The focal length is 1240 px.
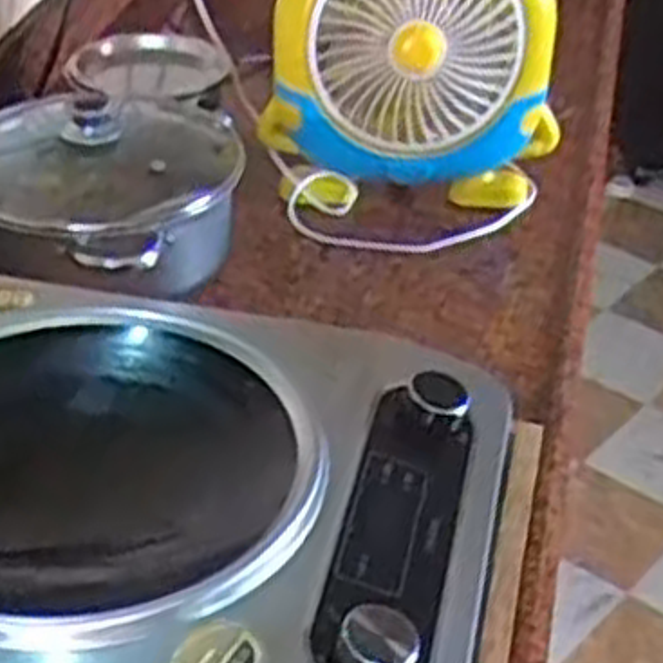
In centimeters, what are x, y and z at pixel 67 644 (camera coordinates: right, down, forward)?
(-13.2, 15.6, 60.4)

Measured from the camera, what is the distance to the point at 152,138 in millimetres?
1171

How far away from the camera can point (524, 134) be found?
1.226 meters

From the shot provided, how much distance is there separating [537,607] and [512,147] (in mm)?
578

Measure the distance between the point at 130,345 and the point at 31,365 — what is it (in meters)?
0.065

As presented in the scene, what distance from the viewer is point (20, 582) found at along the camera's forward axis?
642 millimetres

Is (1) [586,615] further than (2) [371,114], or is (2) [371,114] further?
(1) [586,615]

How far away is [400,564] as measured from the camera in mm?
680

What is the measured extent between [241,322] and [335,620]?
0.878 feet

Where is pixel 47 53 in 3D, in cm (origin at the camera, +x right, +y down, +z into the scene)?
(-31.7, -30.8, 142.1)

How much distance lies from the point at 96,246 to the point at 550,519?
39.9 cm

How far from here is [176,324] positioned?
0.819 m

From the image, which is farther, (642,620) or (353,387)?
(642,620)

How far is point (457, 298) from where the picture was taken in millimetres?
1112

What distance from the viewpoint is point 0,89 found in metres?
1.386

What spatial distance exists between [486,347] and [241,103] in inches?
15.29

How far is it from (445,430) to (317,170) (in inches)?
21.51

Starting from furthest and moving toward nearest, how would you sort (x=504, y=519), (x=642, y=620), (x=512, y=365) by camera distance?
(x=642, y=620) → (x=512, y=365) → (x=504, y=519)

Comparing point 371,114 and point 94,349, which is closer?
point 94,349

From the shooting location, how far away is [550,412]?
3.196ft

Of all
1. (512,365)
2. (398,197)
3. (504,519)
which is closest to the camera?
(504,519)

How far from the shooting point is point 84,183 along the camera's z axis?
1168mm

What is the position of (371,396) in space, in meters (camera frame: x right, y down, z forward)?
(0.025, 0.042, 0.793)
